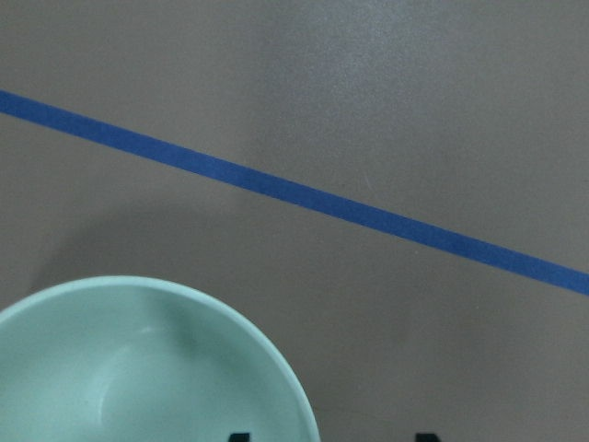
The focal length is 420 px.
Question: distance camera point (454, 401)
No need to be exact. Spell it out.
Answer: Twenty centimetres.

Question: depth of point (234, 230)
No need to be exact. Spell it out.
Answer: Twenty centimetres.

Question: Where along the depth axis is point (317, 133), counting from the camera? No need to be exact. Spell it out.
Answer: Twenty centimetres.

Question: Measure the straight-line distance from point (24, 77) to point (234, 230). No need to be exact. Spell it out.
Answer: Twelve centimetres.

Question: How far from the camera would you say point (24, 77) is? No need to be exact. Spell it out.
Answer: Twenty centimetres.

Question: Range to point (565, 411)? No need to be exact. Spell it out.
Answer: Twenty centimetres.

Question: Give me the direct distance from point (454, 401) to point (565, 411). No need to be exact. Spell it out.
Answer: Five centimetres.

Question: How much is the distance from point (317, 133) to point (363, 267)? No need to be exact. Spell it out.
Answer: Seven centimetres.

